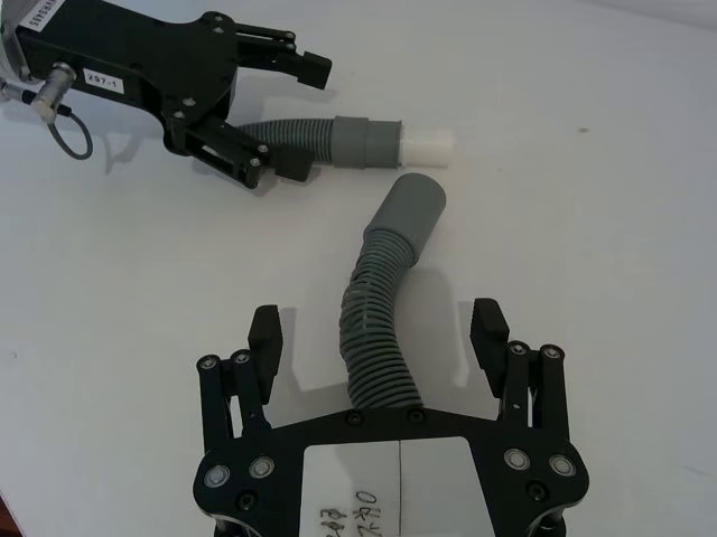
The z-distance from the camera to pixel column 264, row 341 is 0.158 m.
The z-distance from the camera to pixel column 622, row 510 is 0.155 m.
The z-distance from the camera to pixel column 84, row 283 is 0.253 m.
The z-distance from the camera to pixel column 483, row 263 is 0.224 m.
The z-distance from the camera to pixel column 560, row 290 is 0.206 m.
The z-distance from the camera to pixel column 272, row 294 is 0.232 m.
